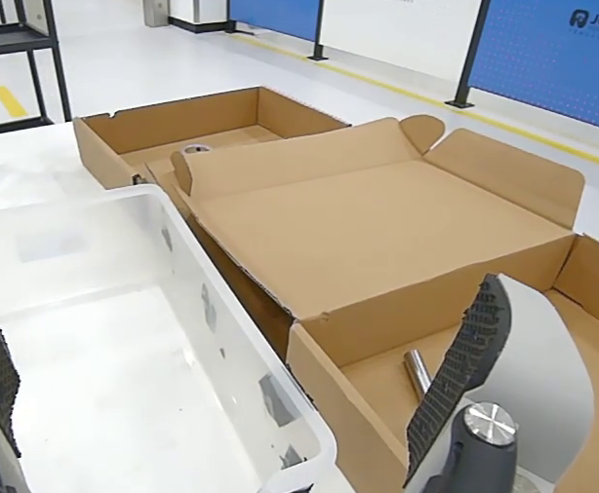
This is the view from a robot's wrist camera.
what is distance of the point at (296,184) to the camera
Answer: From the viewpoint of this photo, the point at (296,184) is 53.7 centimeters away.
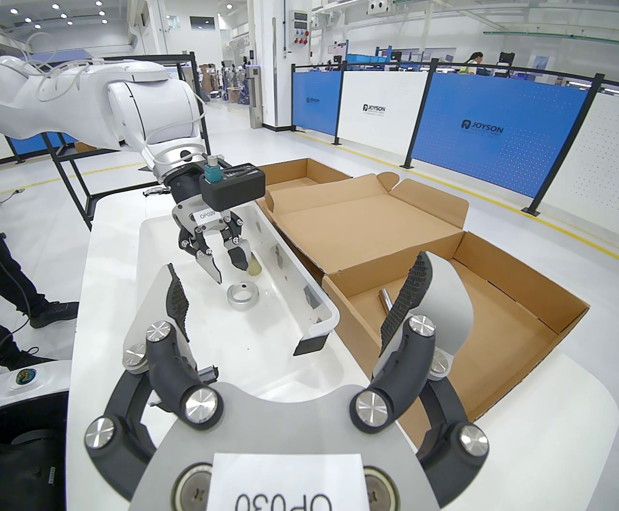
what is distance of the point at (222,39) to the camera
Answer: From the viewpoint of this photo, the point at (222,39) is 469.8 centimeters away.
